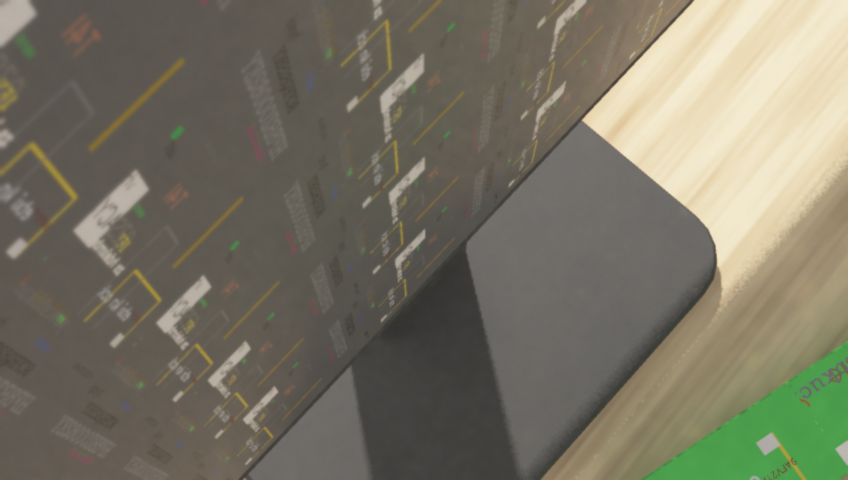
Question: How far into the scene is point (291, 406), counting from the camera? Give it in meters. A rough figure will do.
Answer: 0.48 m

Question: How far off is point (512, 177) from point (58, 3)? Give it in meters. A rough figure will do.
Answer: 0.34 m

Question: What's the range from the camera to point (679, 479)? Give it in meters. A rough figure will do.
Answer: 0.55 m

